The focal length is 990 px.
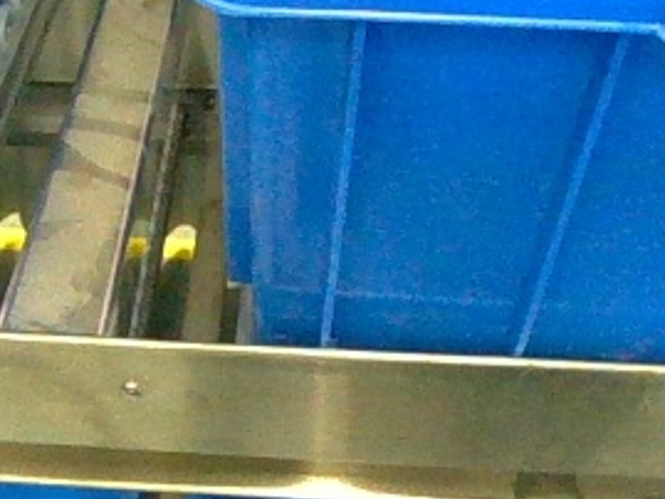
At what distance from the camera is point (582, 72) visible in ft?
0.84

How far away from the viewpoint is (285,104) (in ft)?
0.88

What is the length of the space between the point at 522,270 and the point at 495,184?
0.04 meters

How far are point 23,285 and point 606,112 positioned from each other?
0.736 feet

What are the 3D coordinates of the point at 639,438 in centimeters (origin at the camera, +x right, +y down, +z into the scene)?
(9.6, 6.0, 32.2)

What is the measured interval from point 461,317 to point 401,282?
2.7 cm

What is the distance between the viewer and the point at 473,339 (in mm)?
348

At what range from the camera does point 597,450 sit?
0.33m

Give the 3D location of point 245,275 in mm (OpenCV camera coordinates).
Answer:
(-29, 8, 324)

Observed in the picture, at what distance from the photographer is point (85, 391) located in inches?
12.53

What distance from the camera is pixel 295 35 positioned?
0.25m

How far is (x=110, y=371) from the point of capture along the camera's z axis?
31.1cm

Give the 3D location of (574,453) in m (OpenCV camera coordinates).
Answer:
(0.077, 0.065, 0.327)

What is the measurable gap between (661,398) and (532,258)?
57mm

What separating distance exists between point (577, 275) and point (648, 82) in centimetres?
8.1

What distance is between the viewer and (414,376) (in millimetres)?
304

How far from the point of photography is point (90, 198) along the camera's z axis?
40.2cm

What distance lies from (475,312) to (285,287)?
6.4 centimetres
